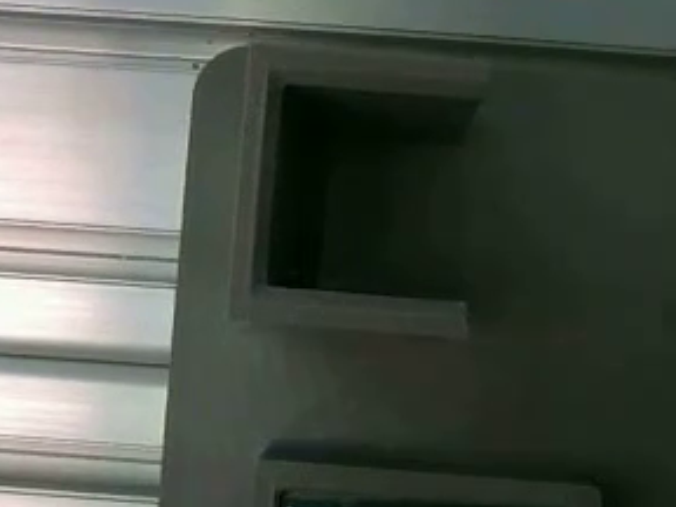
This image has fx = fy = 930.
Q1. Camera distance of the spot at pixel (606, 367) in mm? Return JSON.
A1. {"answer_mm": 163}

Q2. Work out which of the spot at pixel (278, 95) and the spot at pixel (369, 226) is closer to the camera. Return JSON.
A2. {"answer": "spot at pixel (278, 95)"}

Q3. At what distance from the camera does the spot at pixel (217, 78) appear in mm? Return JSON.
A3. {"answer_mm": 167}

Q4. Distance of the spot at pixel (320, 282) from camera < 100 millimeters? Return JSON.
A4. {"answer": false}

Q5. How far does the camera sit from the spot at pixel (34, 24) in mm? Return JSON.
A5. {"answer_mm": 175}

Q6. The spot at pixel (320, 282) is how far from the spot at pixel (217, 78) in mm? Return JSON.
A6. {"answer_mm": 41}

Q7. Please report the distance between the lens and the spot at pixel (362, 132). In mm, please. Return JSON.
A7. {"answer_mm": 160}

